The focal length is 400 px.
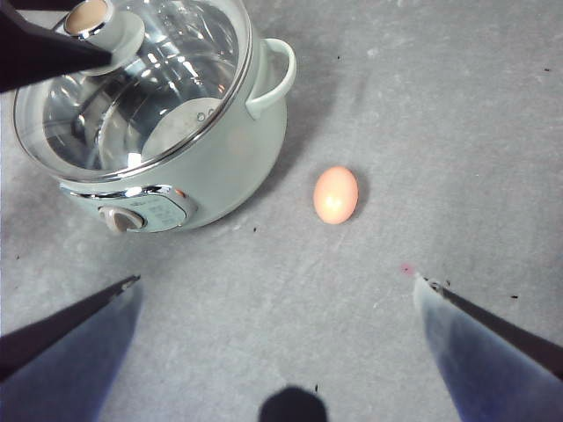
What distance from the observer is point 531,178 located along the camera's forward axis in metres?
0.370

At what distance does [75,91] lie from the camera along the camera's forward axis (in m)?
0.419

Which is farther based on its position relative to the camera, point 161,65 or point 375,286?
point 161,65

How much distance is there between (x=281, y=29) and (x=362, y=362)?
41.7 cm

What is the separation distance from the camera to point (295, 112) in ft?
1.525

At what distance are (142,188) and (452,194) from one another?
284 millimetres

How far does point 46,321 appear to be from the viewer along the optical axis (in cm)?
9.1

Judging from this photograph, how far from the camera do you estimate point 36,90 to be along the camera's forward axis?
1.289ft

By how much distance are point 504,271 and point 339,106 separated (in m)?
0.240

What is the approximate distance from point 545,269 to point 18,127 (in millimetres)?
483

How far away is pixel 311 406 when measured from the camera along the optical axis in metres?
0.340

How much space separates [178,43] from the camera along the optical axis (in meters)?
0.420

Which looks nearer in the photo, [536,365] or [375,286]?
[536,365]

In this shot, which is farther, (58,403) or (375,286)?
(375,286)

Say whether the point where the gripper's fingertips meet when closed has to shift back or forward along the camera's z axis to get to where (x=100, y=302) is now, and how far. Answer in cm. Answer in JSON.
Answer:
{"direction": "back", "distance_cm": 3.0}

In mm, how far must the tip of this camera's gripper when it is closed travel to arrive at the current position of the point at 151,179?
226

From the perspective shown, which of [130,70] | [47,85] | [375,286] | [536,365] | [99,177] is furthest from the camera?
[130,70]

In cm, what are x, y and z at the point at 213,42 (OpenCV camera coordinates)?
(-7.7, -17.2, 40.8)

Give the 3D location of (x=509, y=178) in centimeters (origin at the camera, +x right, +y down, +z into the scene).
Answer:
(20.7, -2.9, 37.4)

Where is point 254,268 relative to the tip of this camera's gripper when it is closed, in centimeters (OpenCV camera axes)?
(-3.4, 3.4, 26.8)

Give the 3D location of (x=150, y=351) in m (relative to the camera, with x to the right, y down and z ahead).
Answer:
(-0.136, 0.140, 0.394)

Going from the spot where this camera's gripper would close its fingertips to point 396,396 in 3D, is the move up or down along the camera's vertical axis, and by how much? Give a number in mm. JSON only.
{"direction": "down", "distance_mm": 129}

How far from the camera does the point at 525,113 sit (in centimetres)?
39.5

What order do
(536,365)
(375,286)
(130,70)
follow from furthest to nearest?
(130,70), (375,286), (536,365)

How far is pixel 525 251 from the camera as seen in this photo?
0.347 m

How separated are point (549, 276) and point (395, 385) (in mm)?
159

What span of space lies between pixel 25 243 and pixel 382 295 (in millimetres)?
424
